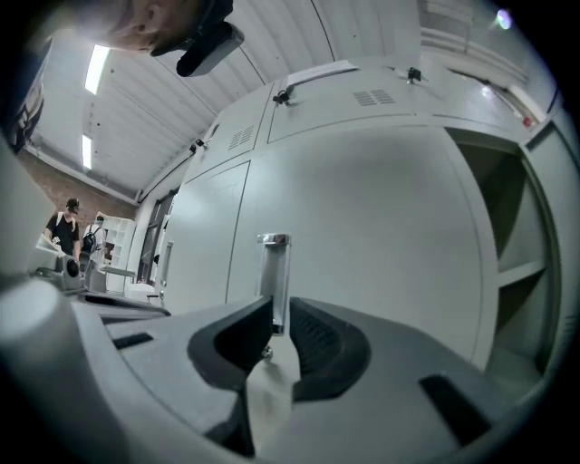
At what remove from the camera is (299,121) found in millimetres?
208

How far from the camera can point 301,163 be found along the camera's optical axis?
17.5cm

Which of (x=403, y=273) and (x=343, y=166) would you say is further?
(x=343, y=166)

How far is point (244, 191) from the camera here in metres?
0.206

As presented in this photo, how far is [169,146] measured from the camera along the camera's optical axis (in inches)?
63.80

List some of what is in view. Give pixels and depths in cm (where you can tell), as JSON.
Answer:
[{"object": "locker", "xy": [507, 244]}, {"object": "person", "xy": [65, 232]}, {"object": "chrome door handle", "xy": [275, 272], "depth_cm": 13.9}]

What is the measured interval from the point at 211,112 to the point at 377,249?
210.4 cm

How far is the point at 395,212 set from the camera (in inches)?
4.28

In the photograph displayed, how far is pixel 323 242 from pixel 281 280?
5.7 cm

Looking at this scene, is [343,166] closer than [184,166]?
Yes

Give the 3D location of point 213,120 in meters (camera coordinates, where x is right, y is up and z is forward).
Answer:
(-0.895, 1.419, 1.355)

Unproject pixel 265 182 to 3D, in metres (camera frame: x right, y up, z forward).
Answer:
(-0.025, 0.070, 0.191)

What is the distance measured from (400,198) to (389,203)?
0.014 metres

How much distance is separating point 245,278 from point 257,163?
180mm

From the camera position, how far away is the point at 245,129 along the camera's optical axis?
28.7 cm

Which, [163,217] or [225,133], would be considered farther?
[163,217]

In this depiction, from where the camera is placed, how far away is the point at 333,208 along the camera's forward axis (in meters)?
0.138

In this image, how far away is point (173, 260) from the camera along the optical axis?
9.79 inches
